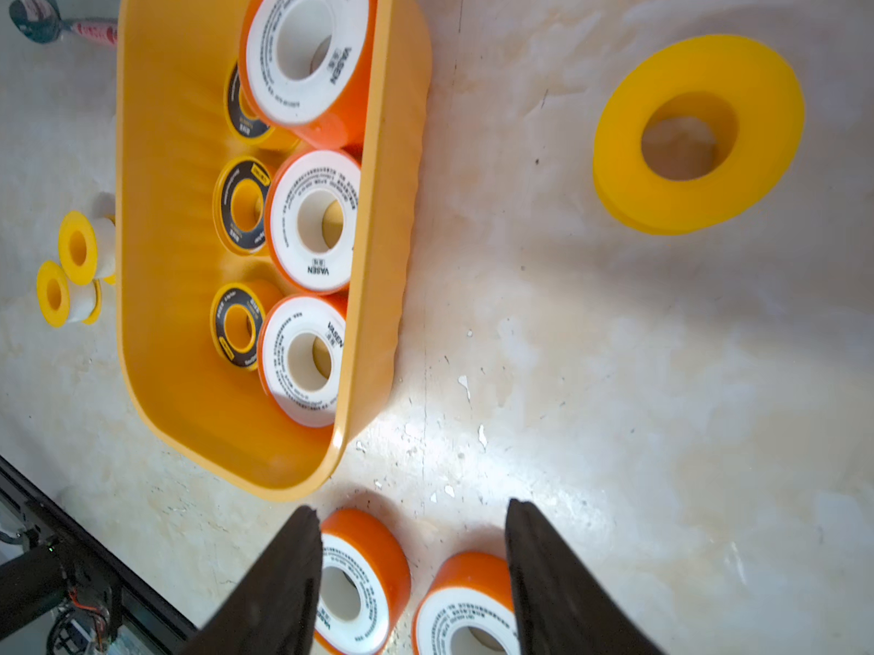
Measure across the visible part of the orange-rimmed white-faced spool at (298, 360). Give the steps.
Physical size ≈ 6.8 cm
Endpoints: (292, 419), (306, 295)
Apparent size = √((306 - 292)² + (419 - 295)²) = 125 px
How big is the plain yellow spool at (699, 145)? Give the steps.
Physical size ≈ 5.8 cm
Endpoints: (667, 47), (725, 220)
Apparent size = √((725 - 667)² + (220 - 47)²) = 182 px
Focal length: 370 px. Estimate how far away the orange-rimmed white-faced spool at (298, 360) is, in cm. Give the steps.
Depth = focal length · physical size / apparent size = 370 · 6.8 / 125 = 20.1 cm
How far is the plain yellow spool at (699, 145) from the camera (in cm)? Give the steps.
Depth = focal length · physical size / apparent size = 370 · 5.8 / 182 = 11.8 cm
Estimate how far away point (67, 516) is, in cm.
42.2
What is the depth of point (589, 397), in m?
0.168
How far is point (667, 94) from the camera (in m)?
0.126
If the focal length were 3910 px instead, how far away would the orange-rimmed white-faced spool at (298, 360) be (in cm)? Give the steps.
Depth = focal length · physical size / apparent size = 3910 · 6.8 / 125 = 212.7 cm
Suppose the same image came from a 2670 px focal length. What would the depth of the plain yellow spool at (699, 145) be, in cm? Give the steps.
Depth = focal length · physical size / apparent size = 2670 · 5.8 / 182 = 85.1 cm
